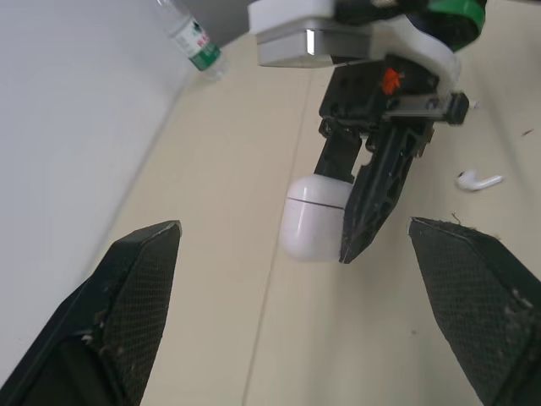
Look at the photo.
The depth of the case seen at x=313, y=216 is 6.6 inches.
Comparing how far point x=396, y=74 and point x=324, y=360 are from the camera, the nearer is point x=396, y=74.
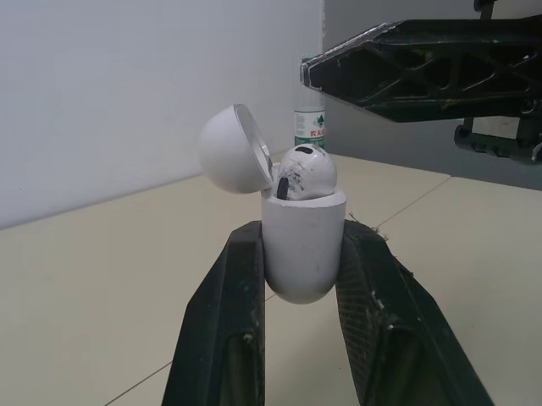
The depth of point x=273, y=239 is 3.1 inches.
Comparing how far the white earbud case seen at x=303, y=245 and point x=147, y=380 are from the camera, the nearer is the white earbud case seen at x=303, y=245.
